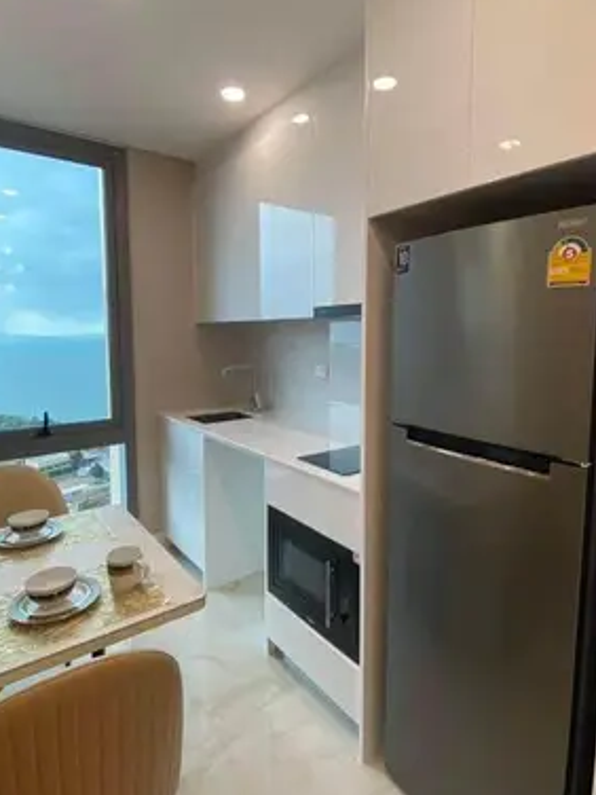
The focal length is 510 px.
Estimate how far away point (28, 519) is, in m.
1.623
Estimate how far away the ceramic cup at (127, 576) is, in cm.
129.1
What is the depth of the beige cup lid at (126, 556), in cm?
130.7
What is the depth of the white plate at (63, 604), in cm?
119.4
